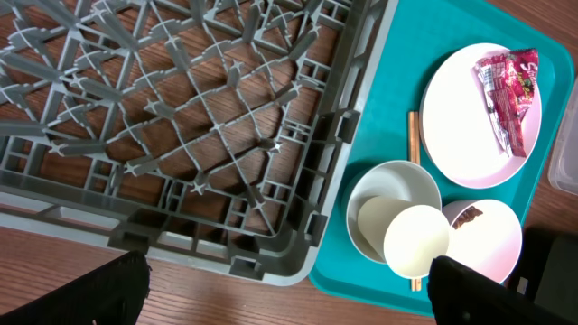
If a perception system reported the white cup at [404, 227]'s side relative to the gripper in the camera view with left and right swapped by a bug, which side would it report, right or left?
Left.
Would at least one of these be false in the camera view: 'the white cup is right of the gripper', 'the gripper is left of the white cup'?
No.
